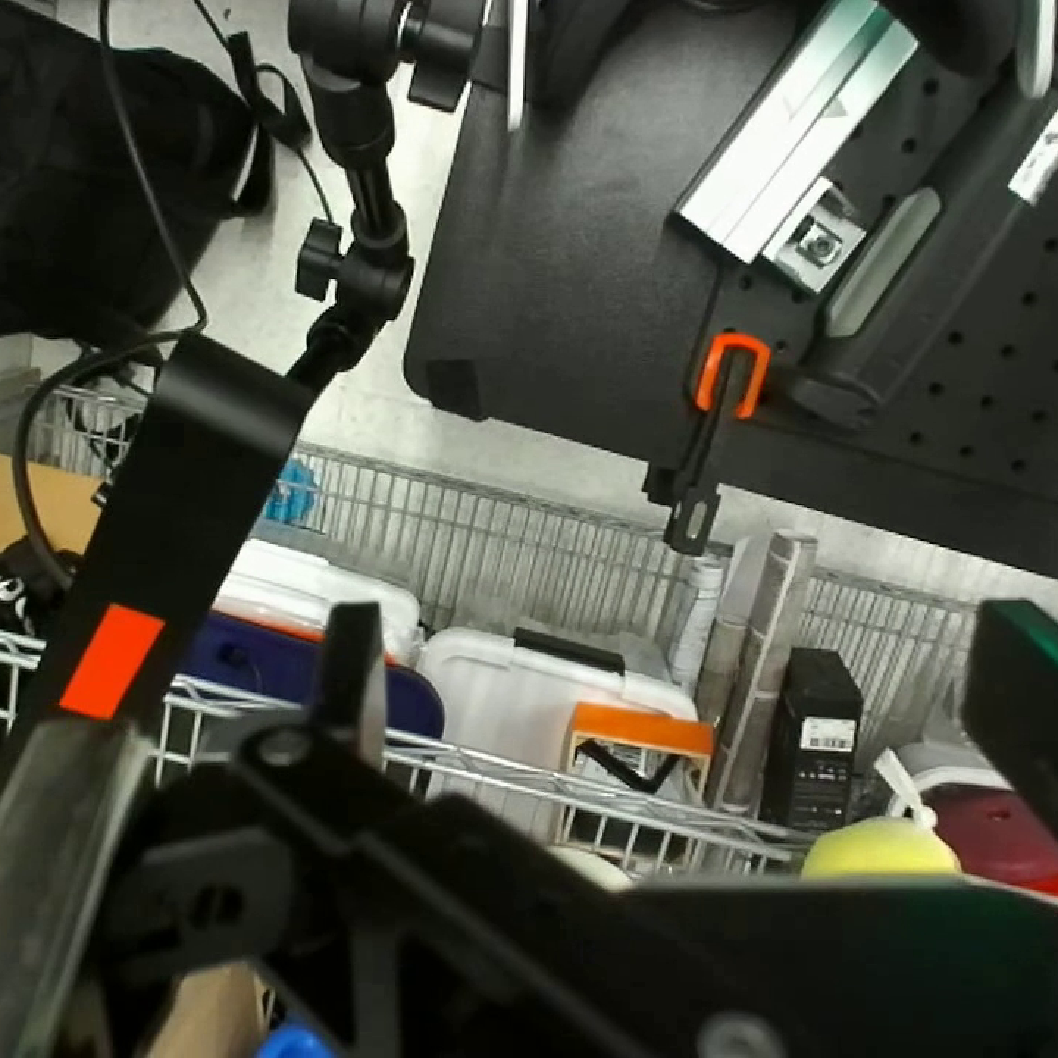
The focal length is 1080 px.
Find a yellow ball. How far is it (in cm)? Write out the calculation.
Location: (877, 847)
Endpoints: (811, 848), (946, 845)
Span in pixels = √((946 - 811)² + (848 - 845)²) = 135 px
True span ≈ 7.3 cm
Depth = focal length · true span / span in pixels = 1080 · 7.3 / 135 = 58.4 cm
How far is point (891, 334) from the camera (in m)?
0.485
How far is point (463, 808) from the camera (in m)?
0.097
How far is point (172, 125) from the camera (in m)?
1.081
